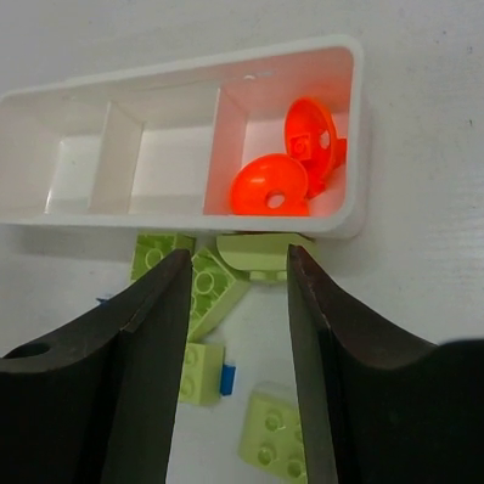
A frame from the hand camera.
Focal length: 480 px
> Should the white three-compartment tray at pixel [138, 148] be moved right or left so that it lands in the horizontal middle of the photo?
Right
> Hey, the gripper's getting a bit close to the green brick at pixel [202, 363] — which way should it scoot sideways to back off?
Right
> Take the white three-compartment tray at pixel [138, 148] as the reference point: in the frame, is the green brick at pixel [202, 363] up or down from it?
Down
